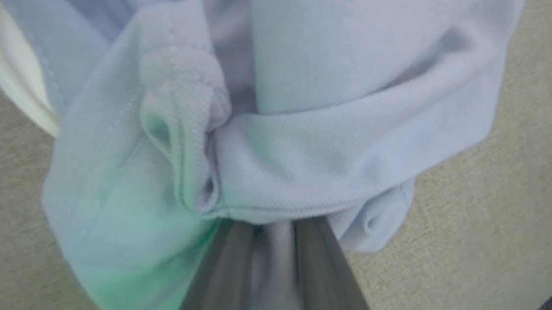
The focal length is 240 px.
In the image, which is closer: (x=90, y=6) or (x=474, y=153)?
(x=90, y=6)

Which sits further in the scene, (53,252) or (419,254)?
(419,254)

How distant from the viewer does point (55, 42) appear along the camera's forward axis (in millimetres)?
71

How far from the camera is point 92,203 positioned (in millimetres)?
69

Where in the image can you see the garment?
(296, 142)

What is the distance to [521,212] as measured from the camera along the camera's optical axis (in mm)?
135

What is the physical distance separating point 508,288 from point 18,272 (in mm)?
244

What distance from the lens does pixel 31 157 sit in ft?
0.262

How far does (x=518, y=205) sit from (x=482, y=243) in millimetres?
32

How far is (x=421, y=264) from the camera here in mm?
122

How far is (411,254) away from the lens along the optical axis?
0.395 feet

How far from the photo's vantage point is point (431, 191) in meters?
0.119

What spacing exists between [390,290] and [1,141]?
0.581 ft

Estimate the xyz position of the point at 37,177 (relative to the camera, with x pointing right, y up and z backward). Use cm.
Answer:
(-8.8, -0.8, -8.1)

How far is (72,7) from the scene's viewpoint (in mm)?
72

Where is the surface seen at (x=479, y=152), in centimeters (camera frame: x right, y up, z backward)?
(10.6, 0.1, -12.5)

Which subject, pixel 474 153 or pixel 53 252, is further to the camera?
pixel 474 153

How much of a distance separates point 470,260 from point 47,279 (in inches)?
7.77
